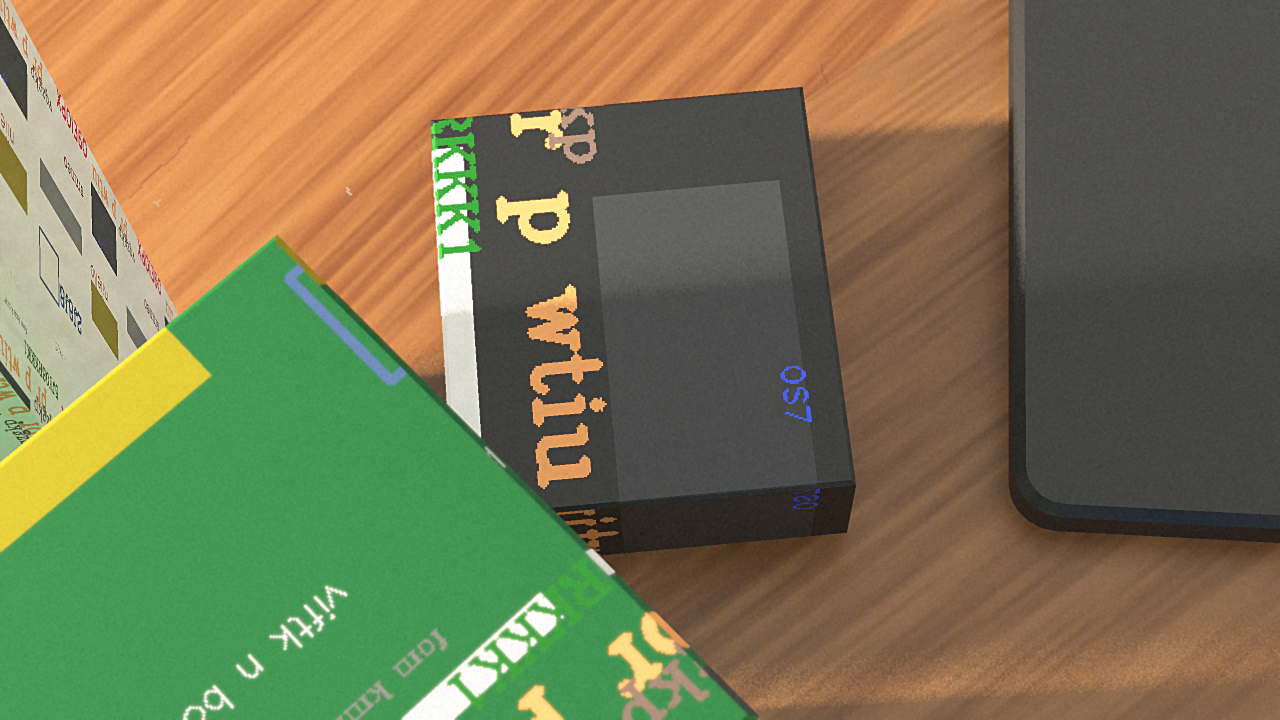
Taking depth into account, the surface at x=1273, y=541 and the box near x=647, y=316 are 13 cm apart.
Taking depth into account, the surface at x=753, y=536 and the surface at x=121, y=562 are 22 cm apart.
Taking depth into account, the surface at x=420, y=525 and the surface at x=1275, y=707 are 25 cm apart.
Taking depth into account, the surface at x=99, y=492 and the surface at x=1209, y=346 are 27 cm apart.
